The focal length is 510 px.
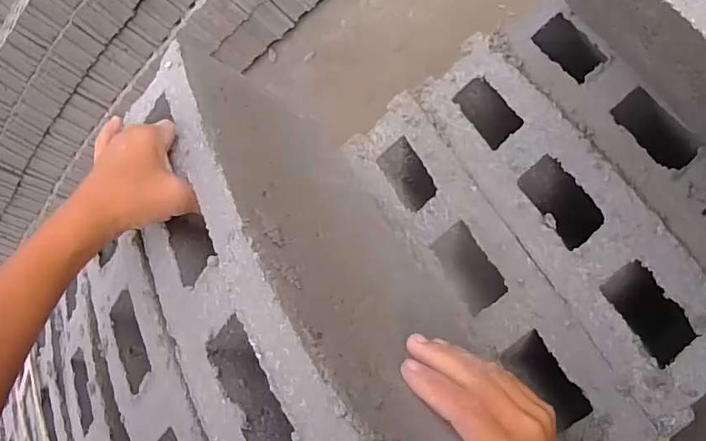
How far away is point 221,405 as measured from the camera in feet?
0.847

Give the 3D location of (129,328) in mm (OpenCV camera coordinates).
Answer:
(-179, 84, 369)

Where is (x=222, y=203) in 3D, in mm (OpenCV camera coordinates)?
(-77, -9, 294)

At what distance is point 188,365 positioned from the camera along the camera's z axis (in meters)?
0.285

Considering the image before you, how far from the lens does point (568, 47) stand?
41.9cm

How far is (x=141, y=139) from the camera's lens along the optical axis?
0.322 meters

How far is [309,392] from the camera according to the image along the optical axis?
8.67 inches

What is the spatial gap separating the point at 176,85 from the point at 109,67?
216.6cm

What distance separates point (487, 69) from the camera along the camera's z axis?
1.505 feet

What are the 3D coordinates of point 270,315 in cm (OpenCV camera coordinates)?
(-4.1, 4.6, 24.6)

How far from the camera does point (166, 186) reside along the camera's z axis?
1.028 ft

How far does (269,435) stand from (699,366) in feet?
0.925

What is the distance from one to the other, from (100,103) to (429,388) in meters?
2.637

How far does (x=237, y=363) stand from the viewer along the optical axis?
0.953 ft

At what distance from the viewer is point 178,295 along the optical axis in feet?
1.007
